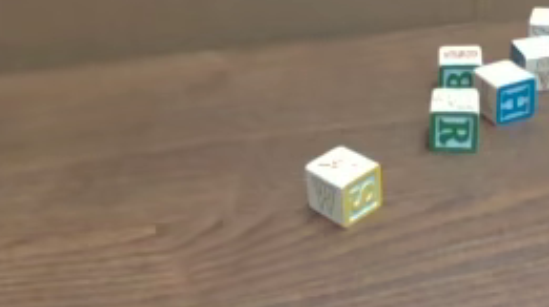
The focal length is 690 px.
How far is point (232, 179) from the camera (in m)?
0.440
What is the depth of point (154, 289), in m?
0.358
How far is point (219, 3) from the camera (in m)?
0.627
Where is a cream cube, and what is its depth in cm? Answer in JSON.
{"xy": [343, 175], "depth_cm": 37.8}
